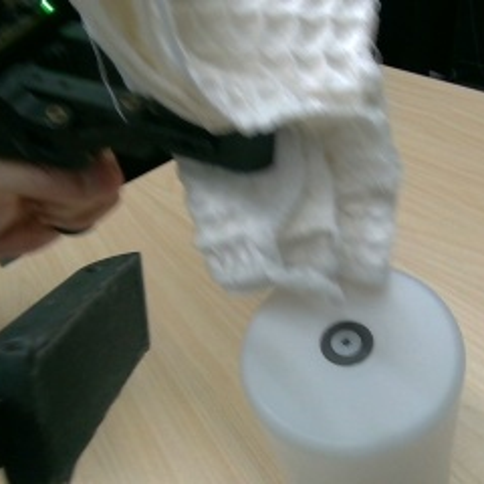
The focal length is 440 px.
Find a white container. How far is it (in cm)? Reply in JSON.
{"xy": [351, 366], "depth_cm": 14.9}
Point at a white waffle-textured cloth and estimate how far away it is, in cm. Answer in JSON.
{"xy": [261, 65], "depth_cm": 12.5}
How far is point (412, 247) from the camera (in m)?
0.354
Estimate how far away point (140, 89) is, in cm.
13.3
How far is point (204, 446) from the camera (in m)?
0.260
